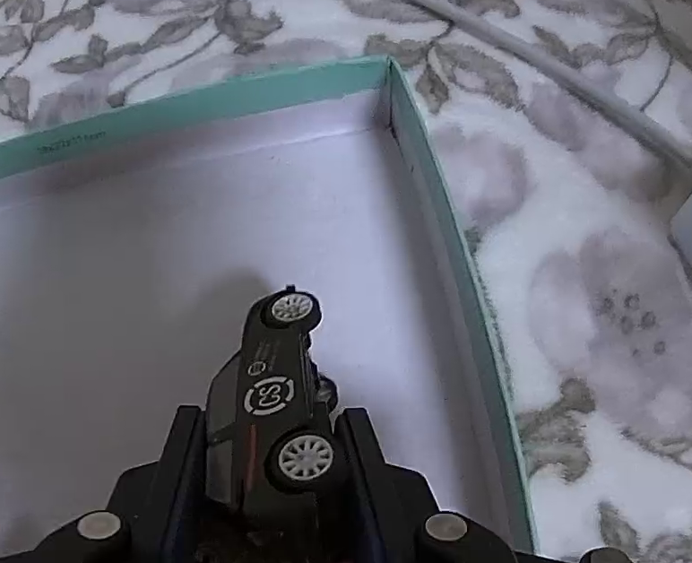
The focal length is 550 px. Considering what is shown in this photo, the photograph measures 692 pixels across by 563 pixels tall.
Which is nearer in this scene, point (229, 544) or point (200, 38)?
point (229, 544)

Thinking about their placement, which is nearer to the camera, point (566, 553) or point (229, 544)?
point (229, 544)

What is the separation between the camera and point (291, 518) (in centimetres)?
8.6

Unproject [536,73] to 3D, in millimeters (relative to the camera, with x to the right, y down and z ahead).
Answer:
(79, -82, 202)

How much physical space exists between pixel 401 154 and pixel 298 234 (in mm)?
45

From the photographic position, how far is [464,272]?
0.452 ft

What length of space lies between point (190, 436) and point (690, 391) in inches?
5.78

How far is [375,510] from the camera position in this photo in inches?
3.17

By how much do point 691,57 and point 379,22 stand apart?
15.2 centimetres

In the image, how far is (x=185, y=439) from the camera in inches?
3.76

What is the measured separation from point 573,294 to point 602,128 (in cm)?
7.3

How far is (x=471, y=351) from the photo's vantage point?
0.140 metres

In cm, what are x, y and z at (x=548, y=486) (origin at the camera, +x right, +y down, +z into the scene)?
(5.7, 5.6, 13.9)

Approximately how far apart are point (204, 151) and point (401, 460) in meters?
0.121

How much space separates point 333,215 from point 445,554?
120 millimetres

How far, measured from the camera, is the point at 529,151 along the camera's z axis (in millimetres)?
186

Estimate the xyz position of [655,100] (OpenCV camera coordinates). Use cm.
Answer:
(13.3, -7.4, 19.8)

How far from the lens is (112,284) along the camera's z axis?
0.166 meters

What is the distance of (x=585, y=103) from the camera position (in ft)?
0.640

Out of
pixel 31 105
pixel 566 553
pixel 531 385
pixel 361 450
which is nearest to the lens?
pixel 361 450

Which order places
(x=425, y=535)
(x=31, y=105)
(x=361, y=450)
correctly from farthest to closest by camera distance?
1. (x=31, y=105)
2. (x=361, y=450)
3. (x=425, y=535)

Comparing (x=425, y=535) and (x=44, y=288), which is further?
(x=44, y=288)

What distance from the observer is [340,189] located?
0.178m
